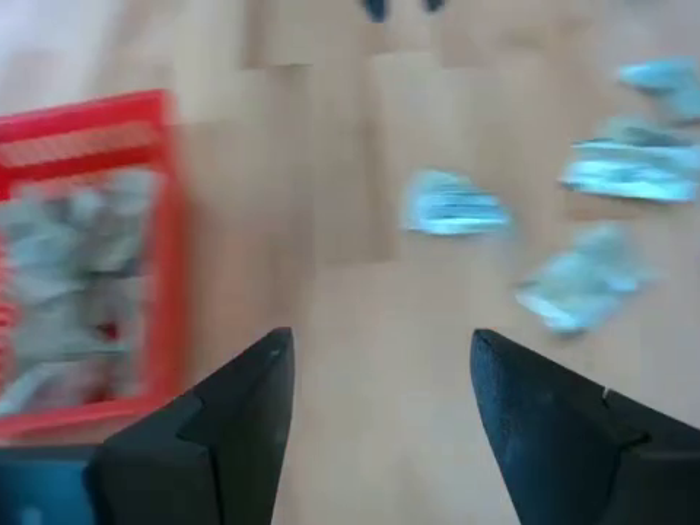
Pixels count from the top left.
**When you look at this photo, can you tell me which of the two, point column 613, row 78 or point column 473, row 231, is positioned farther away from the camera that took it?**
I'd go with point column 613, row 78.

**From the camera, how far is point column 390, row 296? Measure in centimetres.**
Around 22.3 cm.

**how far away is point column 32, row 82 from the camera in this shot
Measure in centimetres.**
32.1 cm, roughly.

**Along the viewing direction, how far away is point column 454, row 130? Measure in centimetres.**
Depth: 27.1 cm.

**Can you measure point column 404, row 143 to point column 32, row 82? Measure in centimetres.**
roughly 26.3 cm

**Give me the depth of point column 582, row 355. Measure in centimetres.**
20.3 cm.

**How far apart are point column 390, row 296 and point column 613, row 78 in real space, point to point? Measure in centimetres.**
~19.6 cm

